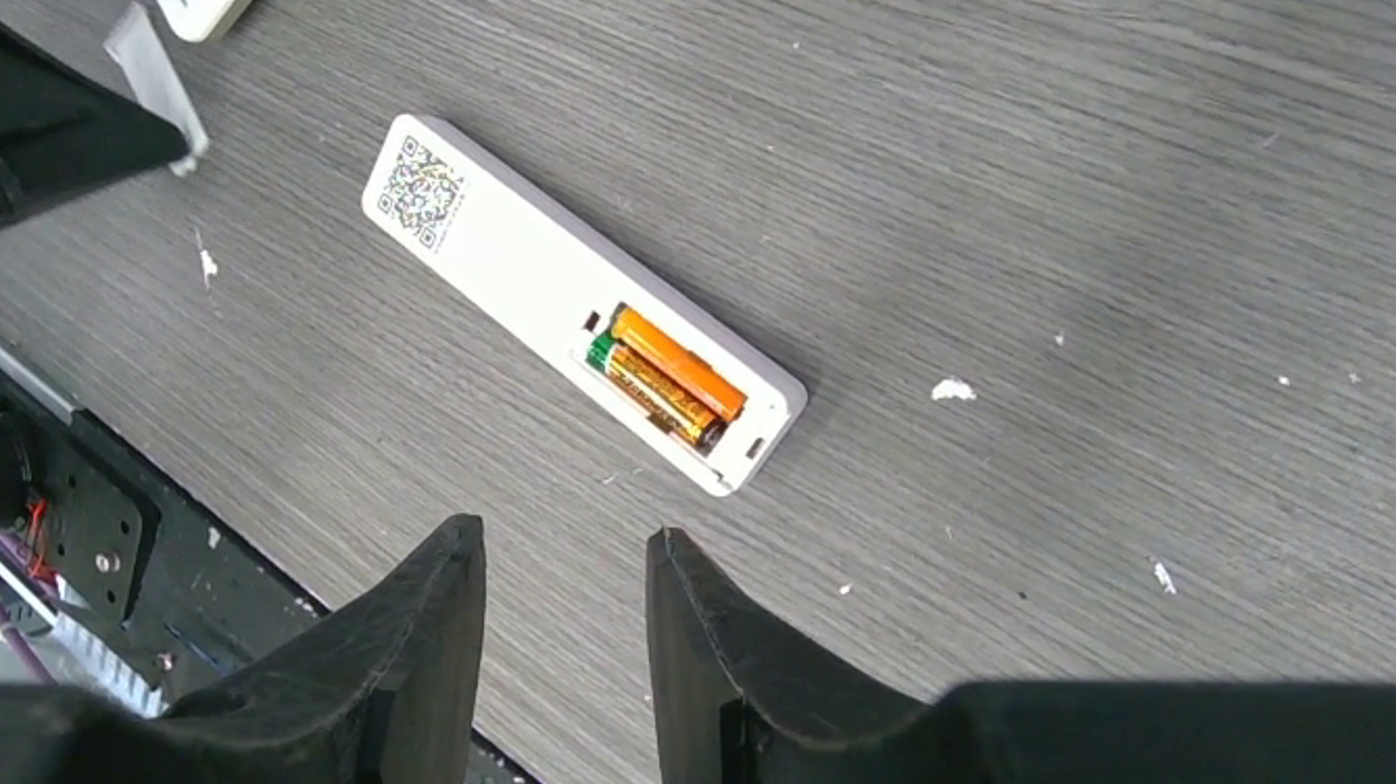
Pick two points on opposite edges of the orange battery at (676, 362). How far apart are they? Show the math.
Real span ≈ 4.3 cm
Edges: (616, 317), (741, 410)
Apparent span = sqrt((741 - 616)^2 + (410 - 317)^2) = 156 px
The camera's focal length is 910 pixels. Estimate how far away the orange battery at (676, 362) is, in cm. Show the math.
Distance from the camera = focal length * real span / apparent span = 910 * 4.3 / 156 = 25.1 cm
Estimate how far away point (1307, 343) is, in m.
0.192
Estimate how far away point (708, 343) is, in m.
0.238
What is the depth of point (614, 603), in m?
0.293
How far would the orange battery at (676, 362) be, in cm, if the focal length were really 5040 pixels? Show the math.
Distance from the camera = focal length * real span / apparent span = 5040 * 4.3 / 156 = 138.9 cm
